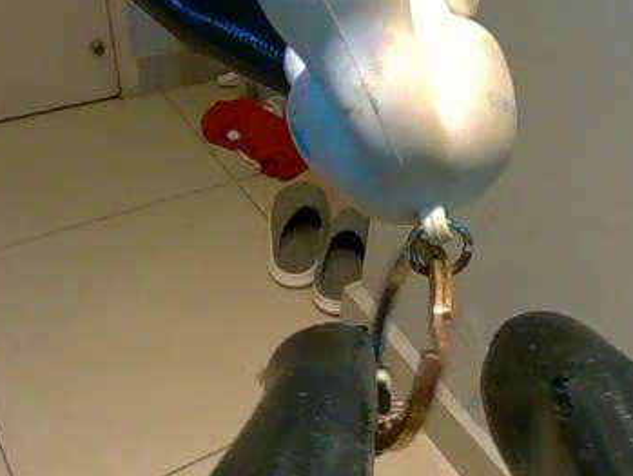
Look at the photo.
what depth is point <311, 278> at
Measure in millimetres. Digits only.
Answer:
1182
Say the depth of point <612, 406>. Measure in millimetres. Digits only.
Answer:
67
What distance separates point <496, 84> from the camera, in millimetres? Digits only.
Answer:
99
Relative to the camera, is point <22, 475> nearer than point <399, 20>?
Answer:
no
